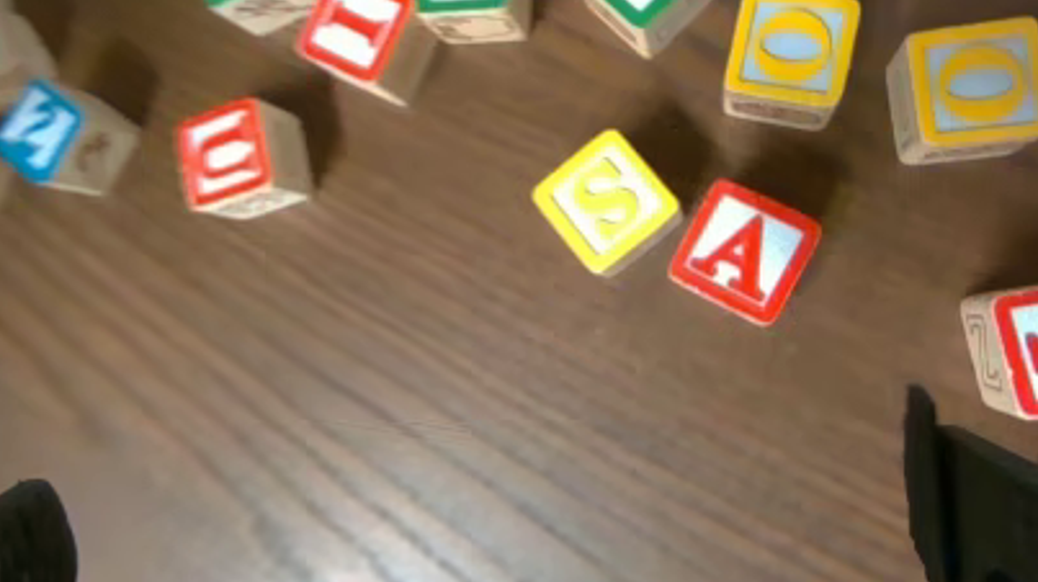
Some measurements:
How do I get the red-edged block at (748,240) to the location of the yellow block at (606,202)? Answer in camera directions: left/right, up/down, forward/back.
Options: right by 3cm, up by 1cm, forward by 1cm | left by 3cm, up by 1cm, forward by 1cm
left by 3cm, up by 1cm, forward by 1cm
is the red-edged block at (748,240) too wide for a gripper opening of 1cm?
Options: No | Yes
Yes
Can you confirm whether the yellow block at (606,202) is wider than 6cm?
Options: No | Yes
No
